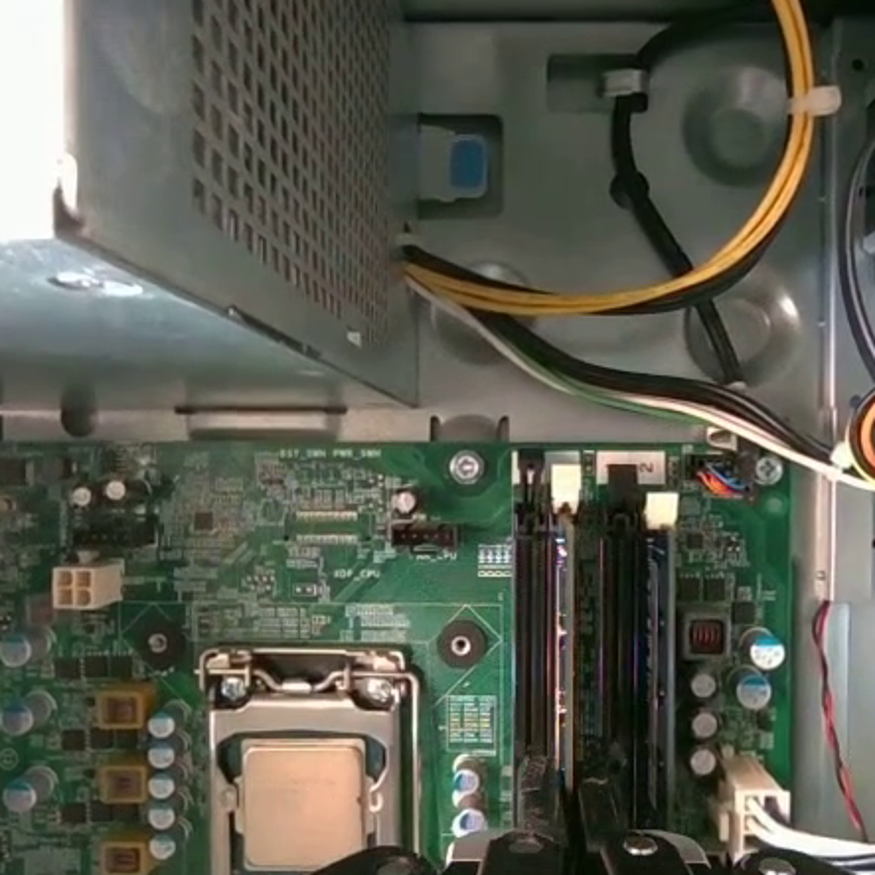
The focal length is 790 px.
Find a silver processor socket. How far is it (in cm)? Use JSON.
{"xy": [305, 791], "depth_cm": 18.7}
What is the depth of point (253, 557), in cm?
19.1
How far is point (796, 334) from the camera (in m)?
0.197
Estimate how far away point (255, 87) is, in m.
0.084
